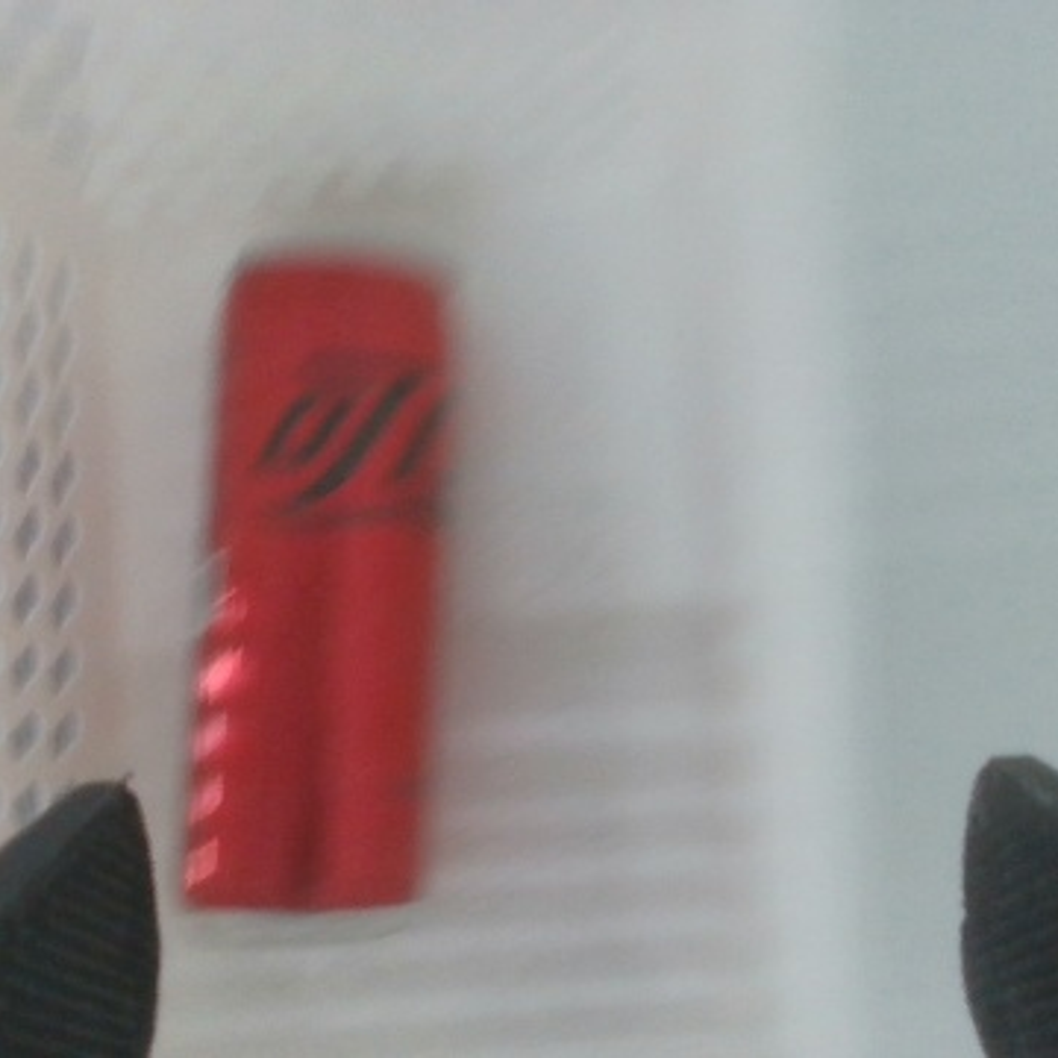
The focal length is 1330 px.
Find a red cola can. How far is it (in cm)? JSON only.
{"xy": [324, 571], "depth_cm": 27.6}
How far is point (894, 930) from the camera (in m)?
0.316
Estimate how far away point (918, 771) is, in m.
0.324
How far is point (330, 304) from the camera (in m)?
0.283
